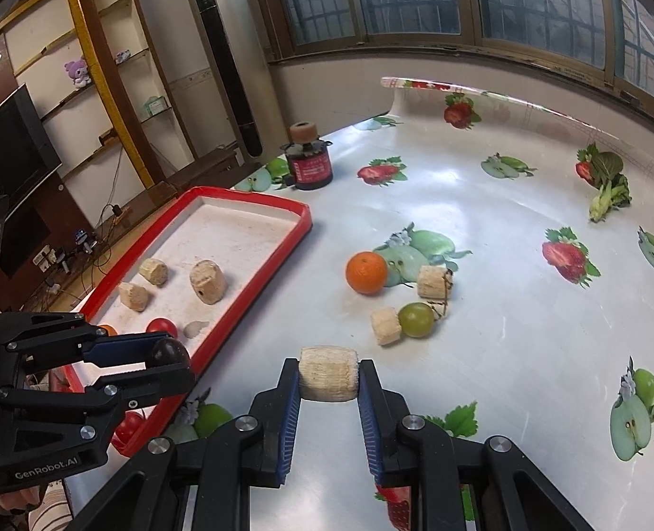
So how far away from us is the cork @ (x=329, y=379) in this picture? Round it. 11 cm
So how far away from us is the spot at pixel (x=492, y=381) in this picture? Round it. 17 cm
So how far away from us is the spot at pixel (x=110, y=277) in this picture? Round it. 30 cm
So how far away from us is the spot at pixel (x=338, y=287) in this picture? Round it. 26 cm
So how far away from us is the spot at pixel (x=125, y=229) in this picture? Round it. 148 cm
So how far away from us is the spot at pixel (x=476, y=344) in this picture? Round it. 20 cm
Determine the distance from the cork @ (x=329, y=379) to the spot at pixel (x=533, y=137). Round it. 53 cm
